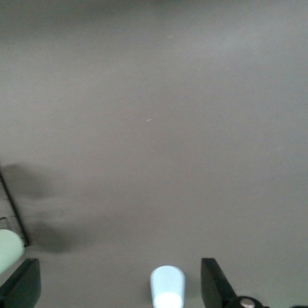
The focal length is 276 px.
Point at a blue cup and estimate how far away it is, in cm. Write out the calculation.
Position in the image: (167, 289)
Opposite edges: (150, 290), (185, 290)
Apparent size = 185 - 150 = 35 px
True size: about 7.5 cm
Depth = focal length * true size / apparent size = 276 * 7.5 / 35 = 59.1 cm
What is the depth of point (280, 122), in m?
0.540
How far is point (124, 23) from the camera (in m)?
0.511
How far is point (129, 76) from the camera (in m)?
0.536
